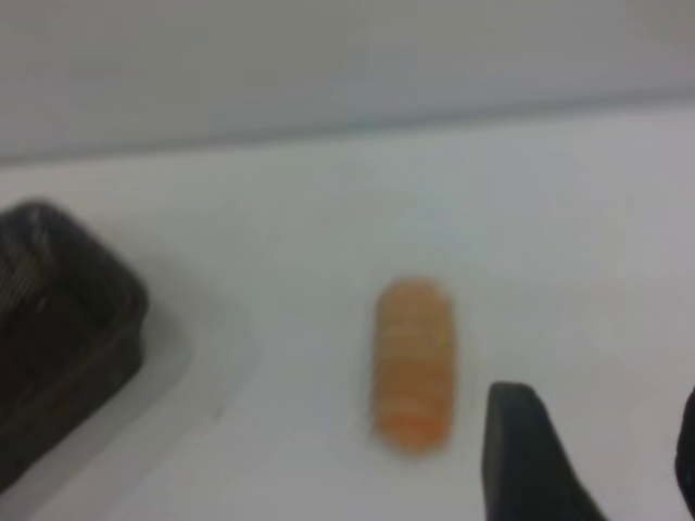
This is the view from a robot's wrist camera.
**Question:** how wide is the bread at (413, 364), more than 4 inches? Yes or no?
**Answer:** No

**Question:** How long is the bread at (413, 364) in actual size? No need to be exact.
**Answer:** 5 inches

